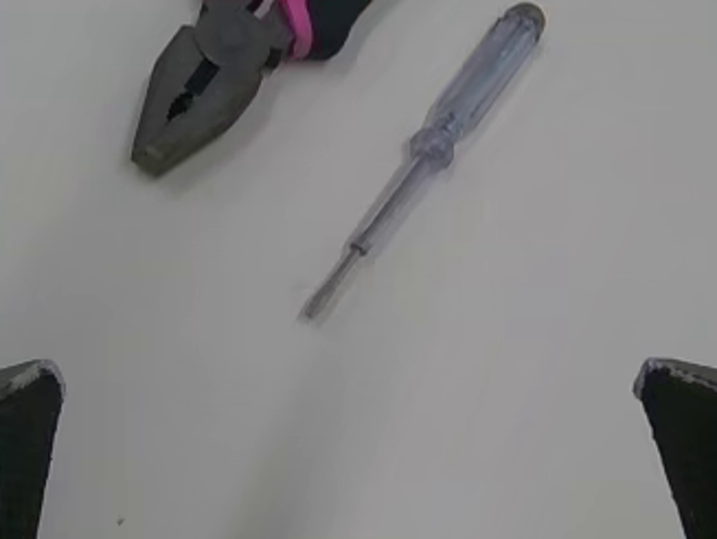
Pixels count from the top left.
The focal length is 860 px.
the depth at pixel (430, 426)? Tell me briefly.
Looks like 219 millimetres.
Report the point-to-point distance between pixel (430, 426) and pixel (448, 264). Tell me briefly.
Straight line: 47 millimetres.
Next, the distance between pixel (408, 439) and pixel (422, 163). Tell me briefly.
About 79 millimetres, straight-line.
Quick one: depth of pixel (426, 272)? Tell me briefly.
Pixel (426, 272) sits about 238 millimetres away.
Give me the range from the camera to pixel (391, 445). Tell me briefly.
Its depth is about 214 millimetres.
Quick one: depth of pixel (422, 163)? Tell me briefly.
Approximately 245 millimetres.
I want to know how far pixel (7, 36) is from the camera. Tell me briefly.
It's roughly 226 millimetres from the lens.
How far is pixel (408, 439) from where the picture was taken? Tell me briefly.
Somewhere near 216 millimetres.
